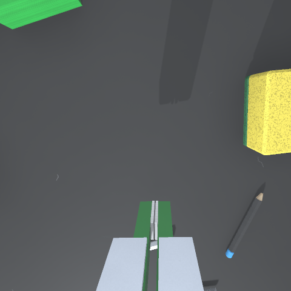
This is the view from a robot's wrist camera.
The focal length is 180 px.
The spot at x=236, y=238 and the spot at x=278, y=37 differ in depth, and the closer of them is the spot at x=278, y=37.
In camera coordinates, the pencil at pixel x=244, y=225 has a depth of 190 mm.
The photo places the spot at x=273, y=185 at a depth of 183 mm.
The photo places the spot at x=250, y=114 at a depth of 152 mm.
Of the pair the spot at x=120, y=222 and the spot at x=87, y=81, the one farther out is the spot at x=120, y=222.
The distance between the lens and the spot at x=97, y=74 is 159 mm.
